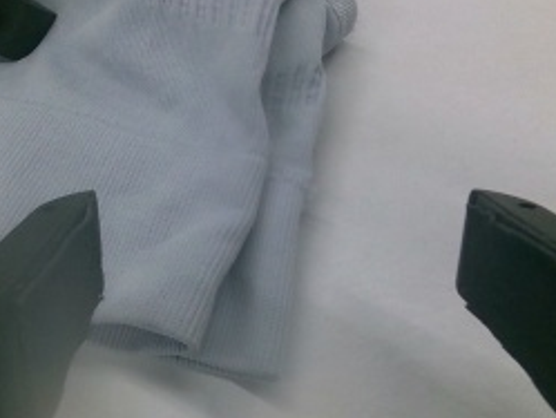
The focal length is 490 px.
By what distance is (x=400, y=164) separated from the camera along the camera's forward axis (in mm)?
163

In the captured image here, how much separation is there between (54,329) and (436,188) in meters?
0.122

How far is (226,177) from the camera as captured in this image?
0.145 meters

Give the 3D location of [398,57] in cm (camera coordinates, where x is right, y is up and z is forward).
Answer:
(4.6, 5.9, 19.0)

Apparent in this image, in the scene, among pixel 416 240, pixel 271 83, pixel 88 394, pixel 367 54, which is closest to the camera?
pixel 88 394

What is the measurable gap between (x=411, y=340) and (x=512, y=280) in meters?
0.053

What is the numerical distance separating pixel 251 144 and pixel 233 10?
48mm

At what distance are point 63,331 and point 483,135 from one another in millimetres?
145

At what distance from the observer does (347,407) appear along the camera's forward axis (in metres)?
0.124

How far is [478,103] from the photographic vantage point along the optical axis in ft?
0.576

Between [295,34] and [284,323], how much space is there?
0.329 ft

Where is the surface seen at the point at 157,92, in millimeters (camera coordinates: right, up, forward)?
(-42, 40, 164)

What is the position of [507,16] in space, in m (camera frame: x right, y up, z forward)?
(0.092, 0.077, 0.199)

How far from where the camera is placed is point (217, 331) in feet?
0.442

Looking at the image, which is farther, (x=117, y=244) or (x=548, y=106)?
(x=548, y=106)

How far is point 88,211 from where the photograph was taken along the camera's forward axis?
0.085 m

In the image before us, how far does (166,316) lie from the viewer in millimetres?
125

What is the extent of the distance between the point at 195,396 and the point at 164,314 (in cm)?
2.4

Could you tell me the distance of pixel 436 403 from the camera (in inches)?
4.90

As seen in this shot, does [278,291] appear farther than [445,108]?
No

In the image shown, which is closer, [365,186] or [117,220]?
[117,220]

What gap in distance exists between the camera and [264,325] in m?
0.136

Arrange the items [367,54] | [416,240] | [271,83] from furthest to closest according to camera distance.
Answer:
1. [367,54]
2. [271,83]
3. [416,240]
